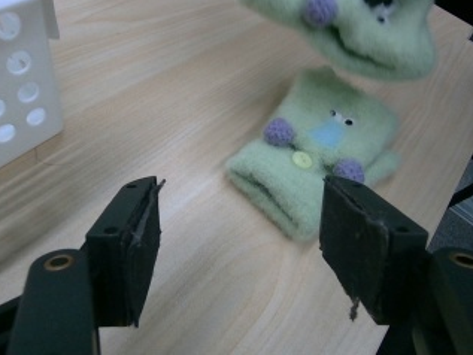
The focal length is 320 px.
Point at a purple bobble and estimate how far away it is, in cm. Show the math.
Location: (278, 130)
Opposite edges: (264, 132), (293, 132)
Size in the image = 293 − 264 = 29 px
Physical size ≈ 1.5 cm
Depth = focal length × physical size ÷ size in the image = 320 × 1.5 ÷ 29 = 16.6 cm
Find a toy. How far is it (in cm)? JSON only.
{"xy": [329, 132], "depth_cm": 18.2}
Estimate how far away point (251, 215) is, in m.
0.167
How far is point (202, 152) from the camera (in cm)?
18.3
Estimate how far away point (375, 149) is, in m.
0.183
